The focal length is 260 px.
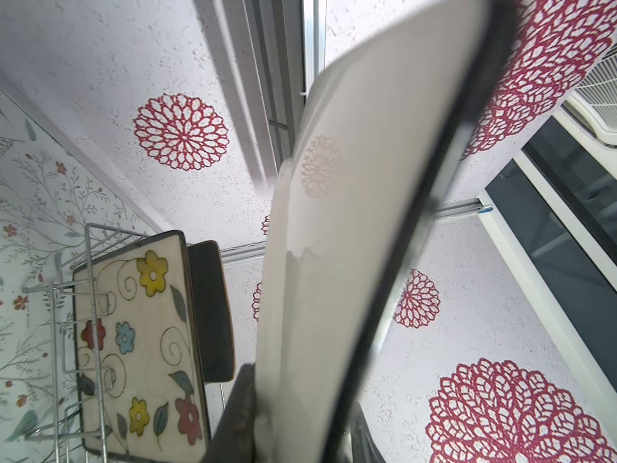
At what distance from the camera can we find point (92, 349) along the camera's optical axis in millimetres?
296

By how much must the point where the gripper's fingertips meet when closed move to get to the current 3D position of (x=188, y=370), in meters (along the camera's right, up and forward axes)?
(-0.104, -0.078, 0.148)

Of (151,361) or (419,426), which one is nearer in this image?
(151,361)

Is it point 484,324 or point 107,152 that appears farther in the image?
point 484,324

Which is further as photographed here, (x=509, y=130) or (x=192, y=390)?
(x=509, y=130)

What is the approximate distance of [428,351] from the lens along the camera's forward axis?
74.7cm

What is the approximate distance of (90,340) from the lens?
29.7 cm

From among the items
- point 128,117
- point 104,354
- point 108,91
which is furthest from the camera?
point 128,117

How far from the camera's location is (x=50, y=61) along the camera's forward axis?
0.313 m

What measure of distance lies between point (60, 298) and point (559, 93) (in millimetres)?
941

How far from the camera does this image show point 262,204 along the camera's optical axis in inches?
27.44

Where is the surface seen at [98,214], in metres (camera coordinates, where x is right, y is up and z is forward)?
(-0.375, 0.028, 0.417)

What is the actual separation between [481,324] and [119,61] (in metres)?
0.966

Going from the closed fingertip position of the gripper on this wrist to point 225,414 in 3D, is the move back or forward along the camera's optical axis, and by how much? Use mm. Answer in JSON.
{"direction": "back", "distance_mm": 27}

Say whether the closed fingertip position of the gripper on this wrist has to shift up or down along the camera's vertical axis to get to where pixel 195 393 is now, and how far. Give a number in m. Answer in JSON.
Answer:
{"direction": "down", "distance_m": 0.094}

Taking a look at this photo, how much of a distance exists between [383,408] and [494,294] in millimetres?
429

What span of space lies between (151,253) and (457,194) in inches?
34.16

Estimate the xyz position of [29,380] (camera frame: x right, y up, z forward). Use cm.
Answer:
(-32.5, -16.3, 26.1)

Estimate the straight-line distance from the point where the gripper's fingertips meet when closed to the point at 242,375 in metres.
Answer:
0.016

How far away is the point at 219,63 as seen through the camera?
379 millimetres

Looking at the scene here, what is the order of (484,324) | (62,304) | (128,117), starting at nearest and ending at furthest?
(62,304) < (128,117) < (484,324)

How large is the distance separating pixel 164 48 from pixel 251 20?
0.172m

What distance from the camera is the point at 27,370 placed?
0.853ft

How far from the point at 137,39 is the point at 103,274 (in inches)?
11.82

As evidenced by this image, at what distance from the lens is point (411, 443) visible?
663 mm

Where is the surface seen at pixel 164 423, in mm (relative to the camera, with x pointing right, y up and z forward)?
(-149, -185, 250)

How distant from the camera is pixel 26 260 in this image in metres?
0.278
